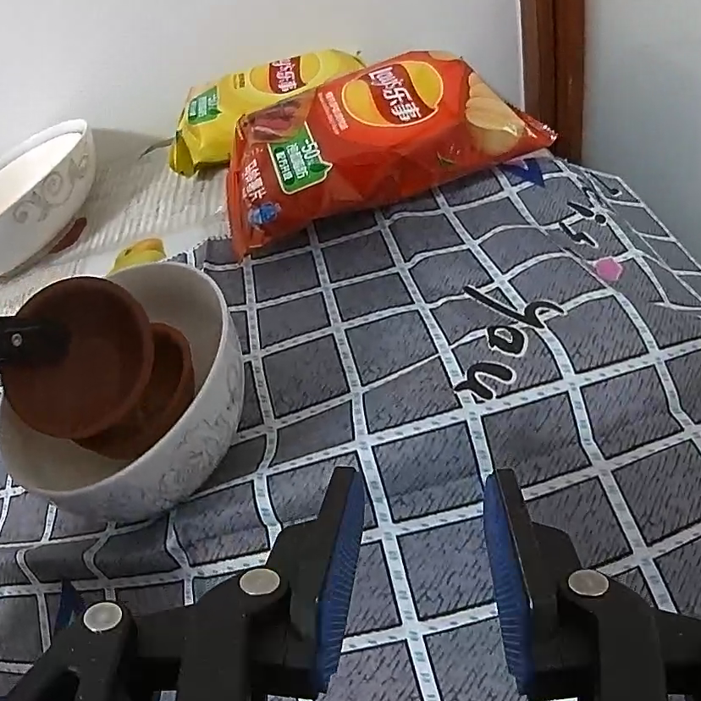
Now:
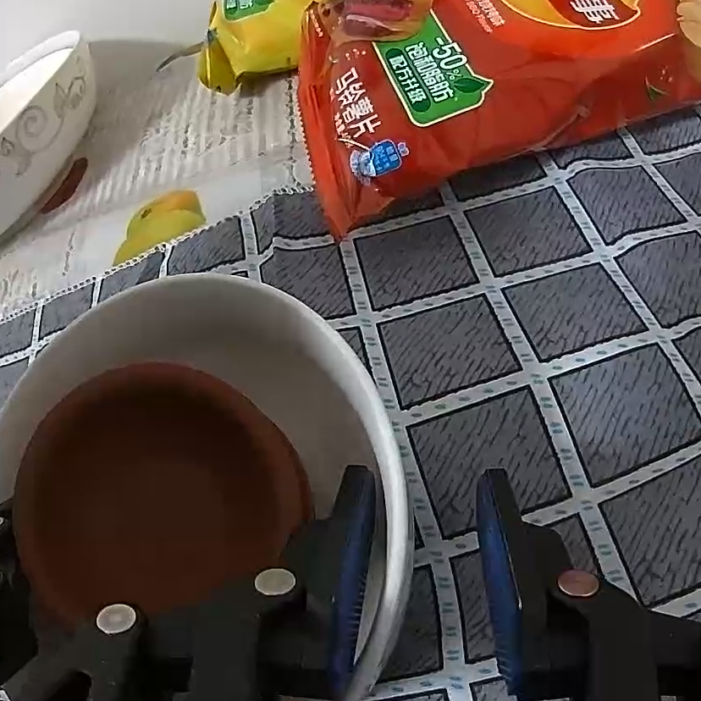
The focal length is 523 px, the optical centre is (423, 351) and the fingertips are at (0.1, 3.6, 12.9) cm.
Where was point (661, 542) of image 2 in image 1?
[388, 402]
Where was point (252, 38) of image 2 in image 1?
[206, 138]
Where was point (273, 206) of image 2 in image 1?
[206, 246]
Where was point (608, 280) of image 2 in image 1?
[399, 280]
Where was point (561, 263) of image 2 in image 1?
[373, 273]
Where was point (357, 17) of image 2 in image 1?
[260, 128]
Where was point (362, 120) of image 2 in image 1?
[256, 191]
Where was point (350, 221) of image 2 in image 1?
[245, 250]
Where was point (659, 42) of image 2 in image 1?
[447, 129]
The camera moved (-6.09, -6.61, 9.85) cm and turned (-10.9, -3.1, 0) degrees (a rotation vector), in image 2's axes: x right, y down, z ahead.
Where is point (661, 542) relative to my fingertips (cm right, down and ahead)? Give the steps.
Same point in image 1: (388, 402)
Lens distortion: too large to triangulate
Estimated depth ~ 11.3 cm
Right of the camera ~ 5.8 cm
Down from the camera ~ 4.7 cm
Offset = (right, down, depth) - fingertips = (5.8, 4.7, 11.3) - (0.1, 3.6, 12.9) = (5.7, 1.1, -1.6) cm
Between the fingers? no
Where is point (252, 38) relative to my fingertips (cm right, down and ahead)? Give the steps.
Same point in image 1: (206, 138)
Lens distortion: too large to triangulate
Estimated depth ~ 22.9 cm
Right of the camera ~ -9.0 cm
Down from the camera ~ -16.5 cm
Offset = (right, down, depth) - fingertips = (-9.0, -16.5, 22.9) - (0.1, 3.6, 12.9) = (-9.1, -20.1, 10.0) cm
Between the fingers? no
